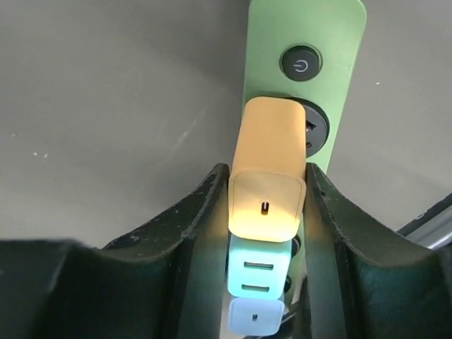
(1) If someone viewed this photo upside down, would the teal USB plug located at <257, 262> look lower than the yellow-orange plug located at <268, 185> to them?
Solution: no
(2) Sliding a ruler held flat across the picture from its top edge downward, which of the green power strip or the teal USB plug located at <257, 262> does the ruler reach first?
Solution: the green power strip
